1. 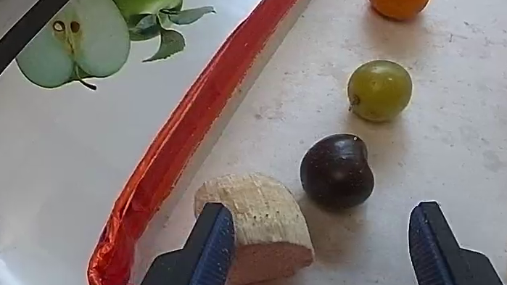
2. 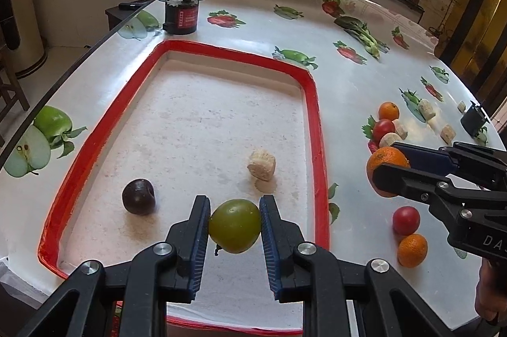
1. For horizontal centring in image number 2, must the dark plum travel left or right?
right
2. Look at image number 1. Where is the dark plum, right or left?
right
